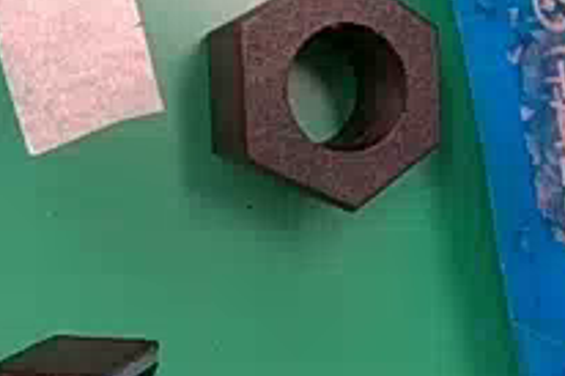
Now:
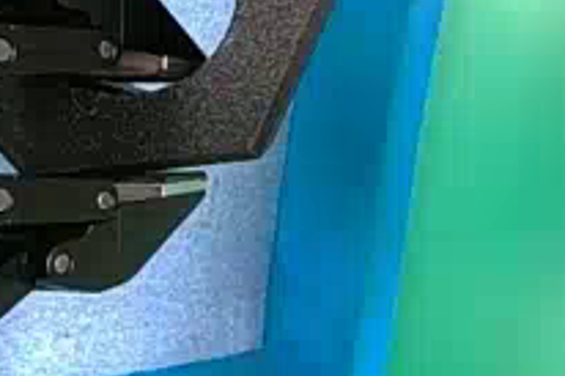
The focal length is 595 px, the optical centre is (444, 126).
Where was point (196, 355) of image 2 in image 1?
out of view
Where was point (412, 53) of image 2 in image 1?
out of view
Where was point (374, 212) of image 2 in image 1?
out of view
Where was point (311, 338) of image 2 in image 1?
out of view
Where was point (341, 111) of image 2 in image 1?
out of view
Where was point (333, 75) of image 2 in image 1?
out of view
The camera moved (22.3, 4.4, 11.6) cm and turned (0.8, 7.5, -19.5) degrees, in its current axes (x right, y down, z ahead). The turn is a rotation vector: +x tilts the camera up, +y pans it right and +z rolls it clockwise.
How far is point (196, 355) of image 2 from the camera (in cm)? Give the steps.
In image 1: out of view, so can't triangulate
Depth by eye ≈ 32.9 cm
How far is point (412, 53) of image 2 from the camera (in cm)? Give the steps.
In image 1: out of view, so can't triangulate
Depth by eye ≈ 26.2 cm
